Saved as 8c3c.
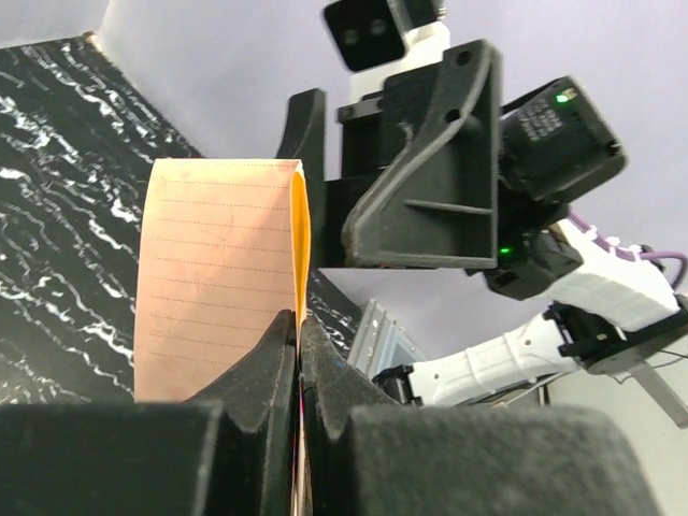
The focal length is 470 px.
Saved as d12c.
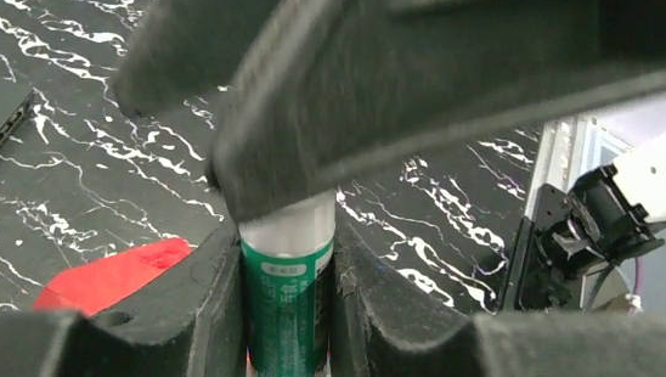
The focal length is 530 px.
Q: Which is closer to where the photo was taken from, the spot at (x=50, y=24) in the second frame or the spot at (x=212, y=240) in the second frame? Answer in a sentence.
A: Of the spot at (x=50, y=24) in the second frame and the spot at (x=212, y=240) in the second frame, the camera is closer to the spot at (x=212, y=240) in the second frame.
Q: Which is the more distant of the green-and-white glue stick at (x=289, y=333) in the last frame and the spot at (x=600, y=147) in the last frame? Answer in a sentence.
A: In terms of distance to the camera, between the green-and-white glue stick at (x=289, y=333) in the last frame and the spot at (x=600, y=147) in the last frame the larger belongs to the spot at (x=600, y=147) in the last frame.
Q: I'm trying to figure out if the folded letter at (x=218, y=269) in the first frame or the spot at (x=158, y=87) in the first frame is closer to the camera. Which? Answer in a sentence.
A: Between the spot at (x=158, y=87) in the first frame and the folded letter at (x=218, y=269) in the first frame, the nearer to the camera turns out to be the folded letter at (x=218, y=269) in the first frame.
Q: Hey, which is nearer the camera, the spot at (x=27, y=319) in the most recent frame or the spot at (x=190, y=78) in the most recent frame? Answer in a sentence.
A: Out of the spot at (x=27, y=319) in the most recent frame and the spot at (x=190, y=78) in the most recent frame, closest to the camera is the spot at (x=27, y=319) in the most recent frame.
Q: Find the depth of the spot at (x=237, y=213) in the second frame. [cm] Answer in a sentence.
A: The z-distance from the camera to the spot at (x=237, y=213) in the second frame is 7.3 cm.
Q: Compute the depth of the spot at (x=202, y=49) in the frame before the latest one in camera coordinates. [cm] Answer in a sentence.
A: Looking through the camera, the spot at (x=202, y=49) in the frame before the latest one is about 77.0 cm away.
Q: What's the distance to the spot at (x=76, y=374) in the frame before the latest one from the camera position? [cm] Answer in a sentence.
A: The range from the camera to the spot at (x=76, y=374) in the frame before the latest one is 46.4 cm.
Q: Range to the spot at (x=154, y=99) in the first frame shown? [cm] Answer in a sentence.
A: From the look of it, the spot at (x=154, y=99) in the first frame shown is 80.8 cm from the camera.
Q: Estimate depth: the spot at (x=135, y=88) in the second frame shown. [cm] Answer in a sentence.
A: In camera coordinates, the spot at (x=135, y=88) in the second frame shown has a depth of 12.7 cm.
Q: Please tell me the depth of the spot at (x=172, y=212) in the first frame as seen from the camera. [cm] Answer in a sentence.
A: The spot at (x=172, y=212) in the first frame sits 17.3 cm from the camera.
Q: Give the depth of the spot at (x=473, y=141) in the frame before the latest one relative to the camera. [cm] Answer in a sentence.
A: The spot at (x=473, y=141) in the frame before the latest one appears at a camera distance of 21.0 cm.
